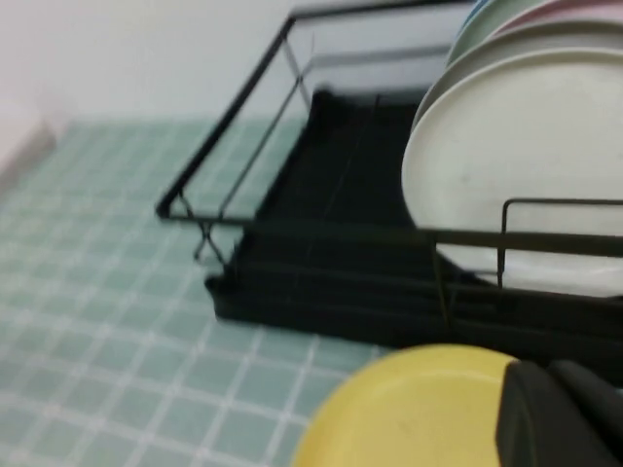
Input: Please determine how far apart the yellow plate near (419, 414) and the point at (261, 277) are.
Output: 0.193 m
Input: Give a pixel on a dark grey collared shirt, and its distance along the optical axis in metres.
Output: not in view
